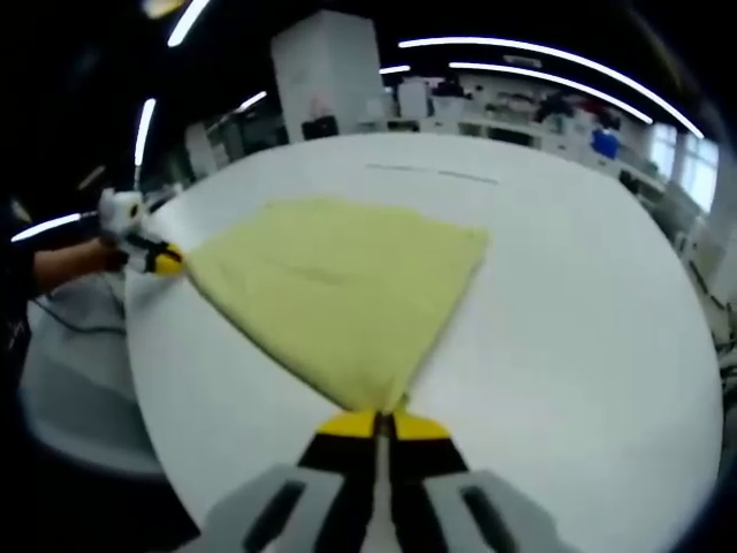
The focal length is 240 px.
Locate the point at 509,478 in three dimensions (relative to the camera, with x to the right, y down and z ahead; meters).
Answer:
(0.068, 0.094, 0.085)

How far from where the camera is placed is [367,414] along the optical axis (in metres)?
0.10

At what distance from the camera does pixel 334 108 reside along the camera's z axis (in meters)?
2.08

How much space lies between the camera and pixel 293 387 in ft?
0.46

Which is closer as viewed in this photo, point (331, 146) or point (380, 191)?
point (380, 191)

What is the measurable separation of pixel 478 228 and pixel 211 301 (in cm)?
30.5

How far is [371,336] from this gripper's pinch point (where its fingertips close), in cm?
4.0

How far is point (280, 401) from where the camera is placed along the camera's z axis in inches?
5.29

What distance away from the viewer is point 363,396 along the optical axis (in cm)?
12.0

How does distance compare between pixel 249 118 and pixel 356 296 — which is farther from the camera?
pixel 249 118

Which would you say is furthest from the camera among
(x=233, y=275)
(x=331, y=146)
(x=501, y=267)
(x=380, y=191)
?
(x=331, y=146)

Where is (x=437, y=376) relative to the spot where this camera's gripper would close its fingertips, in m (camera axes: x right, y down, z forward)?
(0.024, -0.008, 0.010)

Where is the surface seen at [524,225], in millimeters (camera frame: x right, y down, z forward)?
(183, -91, 252)

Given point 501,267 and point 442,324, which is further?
point 501,267

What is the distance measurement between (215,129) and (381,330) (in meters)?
6.39

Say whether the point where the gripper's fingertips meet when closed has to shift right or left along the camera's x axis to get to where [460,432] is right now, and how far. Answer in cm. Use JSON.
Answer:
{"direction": "right", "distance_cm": 3.3}

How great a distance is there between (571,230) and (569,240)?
0.03 meters

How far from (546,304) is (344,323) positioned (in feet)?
0.52

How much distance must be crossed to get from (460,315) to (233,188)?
804 millimetres

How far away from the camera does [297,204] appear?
35.8 cm

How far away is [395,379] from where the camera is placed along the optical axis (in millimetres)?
124

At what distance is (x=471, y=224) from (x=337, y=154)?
0.61 meters

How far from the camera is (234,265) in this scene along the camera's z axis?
24.3 centimetres

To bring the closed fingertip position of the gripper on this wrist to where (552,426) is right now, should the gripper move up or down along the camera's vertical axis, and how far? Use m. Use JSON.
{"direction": "down", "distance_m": 0.020}

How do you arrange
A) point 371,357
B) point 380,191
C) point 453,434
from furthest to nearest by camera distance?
point 380,191, point 371,357, point 453,434

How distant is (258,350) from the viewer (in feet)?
0.54

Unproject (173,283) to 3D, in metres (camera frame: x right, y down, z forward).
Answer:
(-0.303, -0.021, 0.262)
